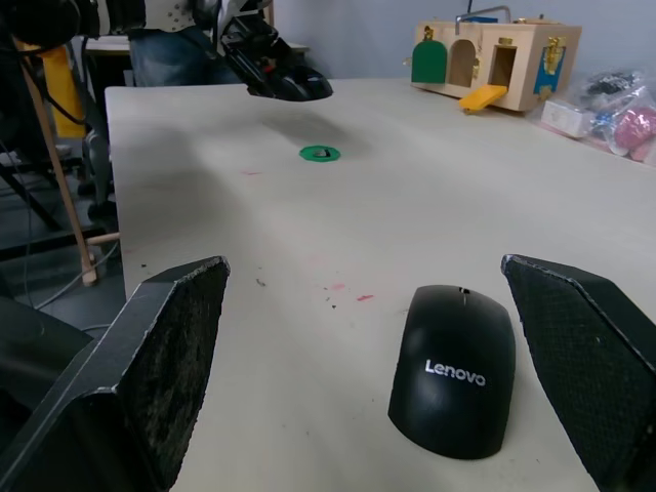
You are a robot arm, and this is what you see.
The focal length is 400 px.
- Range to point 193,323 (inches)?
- 3.1 in.
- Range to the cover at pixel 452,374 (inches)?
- 7.1 in.
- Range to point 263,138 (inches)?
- 20.4 in.
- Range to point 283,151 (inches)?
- 18.9 in.
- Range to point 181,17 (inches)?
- 17.1 in.
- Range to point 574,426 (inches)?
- 2.9 in.
